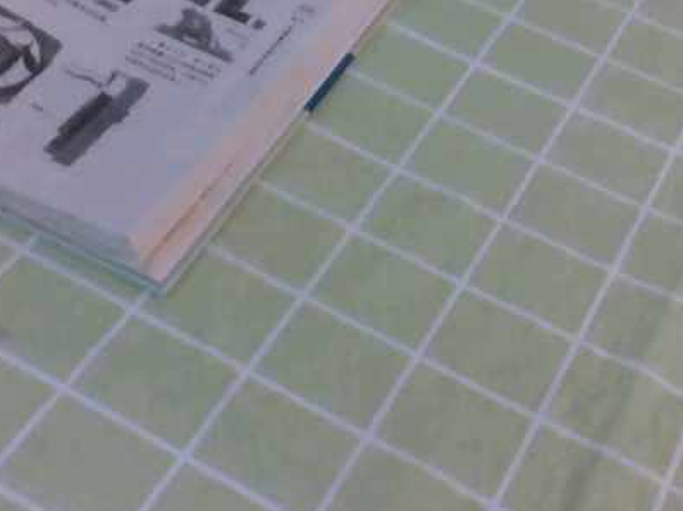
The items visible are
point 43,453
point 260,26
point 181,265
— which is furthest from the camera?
point 260,26

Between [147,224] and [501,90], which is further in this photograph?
[501,90]

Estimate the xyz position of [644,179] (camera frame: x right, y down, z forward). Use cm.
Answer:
(12.4, -3.1, 43.4)

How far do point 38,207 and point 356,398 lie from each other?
5.22 inches

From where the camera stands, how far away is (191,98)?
0.414 m

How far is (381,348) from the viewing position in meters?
0.364

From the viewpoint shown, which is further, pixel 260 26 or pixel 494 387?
pixel 260 26

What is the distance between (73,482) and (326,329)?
0.331 feet

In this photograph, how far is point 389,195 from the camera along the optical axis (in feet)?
1.345

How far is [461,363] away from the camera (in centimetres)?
36.4

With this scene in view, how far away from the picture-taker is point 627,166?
437 mm

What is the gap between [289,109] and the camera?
426 millimetres

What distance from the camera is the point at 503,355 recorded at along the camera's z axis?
1.210 ft

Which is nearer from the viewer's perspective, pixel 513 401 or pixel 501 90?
pixel 513 401

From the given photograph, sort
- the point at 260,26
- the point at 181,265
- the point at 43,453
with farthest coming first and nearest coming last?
the point at 260,26 > the point at 181,265 > the point at 43,453

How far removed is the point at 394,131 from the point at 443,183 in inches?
1.28

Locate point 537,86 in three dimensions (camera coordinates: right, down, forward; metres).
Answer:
(0.085, -0.073, 0.461)

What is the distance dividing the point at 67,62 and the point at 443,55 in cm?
16.0

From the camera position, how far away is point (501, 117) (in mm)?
446

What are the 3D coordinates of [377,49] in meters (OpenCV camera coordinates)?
(0.016, -0.090, 0.463)

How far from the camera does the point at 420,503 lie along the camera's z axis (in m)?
0.328

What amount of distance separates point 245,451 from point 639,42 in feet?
0.914

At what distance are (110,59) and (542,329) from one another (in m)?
0.202
